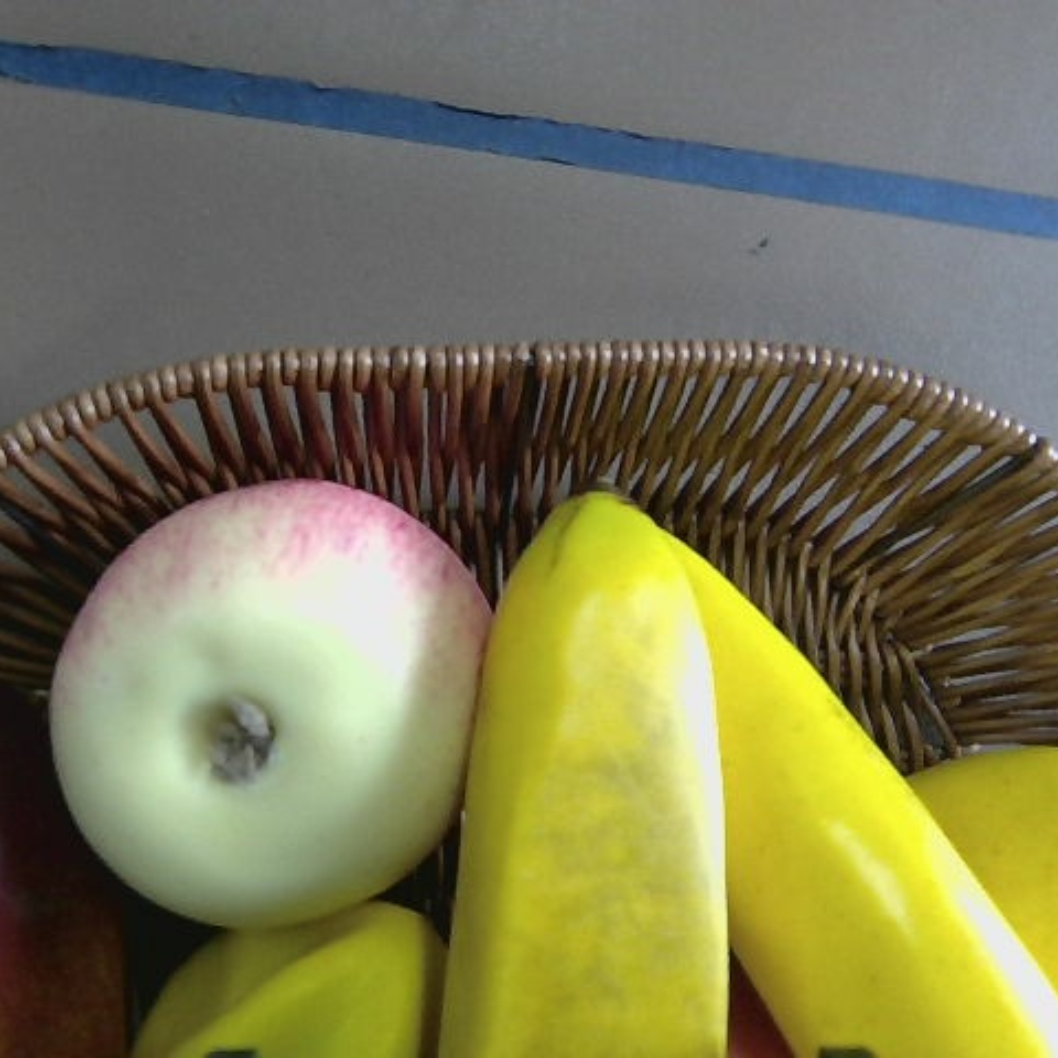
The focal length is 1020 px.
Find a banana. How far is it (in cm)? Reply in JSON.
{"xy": [587, 946], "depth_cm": 13.0}
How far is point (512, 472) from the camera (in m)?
0.221
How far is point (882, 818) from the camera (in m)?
0.142
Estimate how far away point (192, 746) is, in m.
0.160
